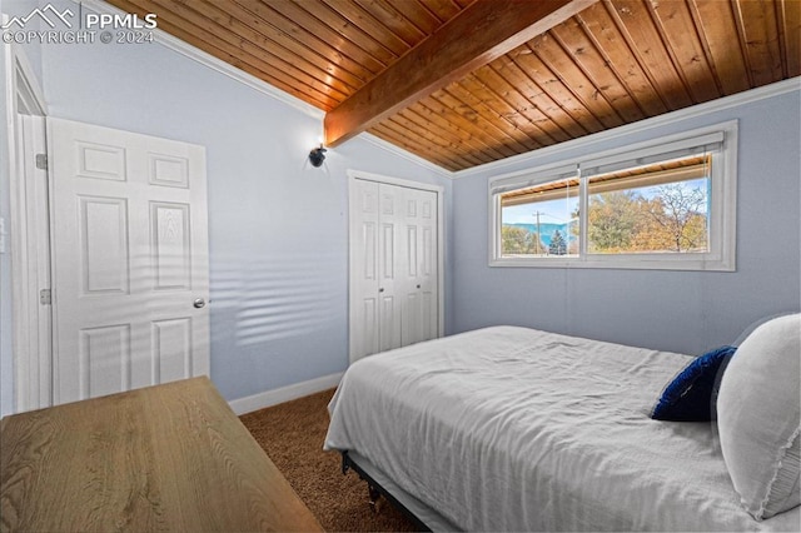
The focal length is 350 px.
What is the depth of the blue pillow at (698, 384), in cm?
111.7
